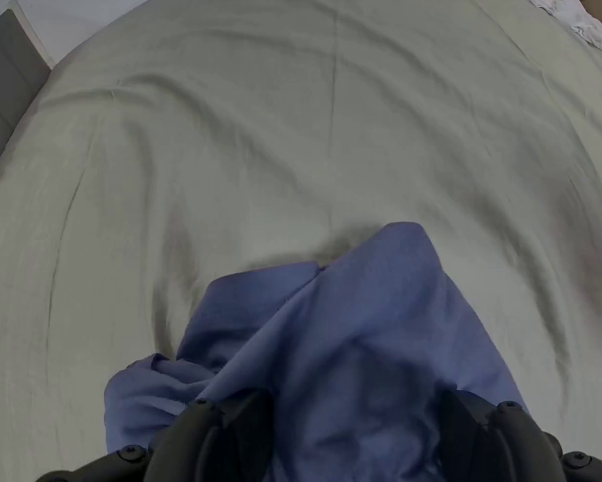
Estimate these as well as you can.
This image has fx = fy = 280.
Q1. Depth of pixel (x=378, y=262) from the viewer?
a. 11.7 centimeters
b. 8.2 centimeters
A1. a

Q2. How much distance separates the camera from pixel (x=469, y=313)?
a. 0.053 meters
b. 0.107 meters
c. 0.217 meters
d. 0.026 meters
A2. b

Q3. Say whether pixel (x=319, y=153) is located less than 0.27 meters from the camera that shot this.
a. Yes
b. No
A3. a

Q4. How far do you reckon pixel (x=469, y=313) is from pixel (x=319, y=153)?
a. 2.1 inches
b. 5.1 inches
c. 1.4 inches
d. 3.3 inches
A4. b

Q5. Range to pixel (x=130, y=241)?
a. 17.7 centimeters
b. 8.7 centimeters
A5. a

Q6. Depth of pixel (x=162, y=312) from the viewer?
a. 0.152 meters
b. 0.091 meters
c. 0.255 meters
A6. a

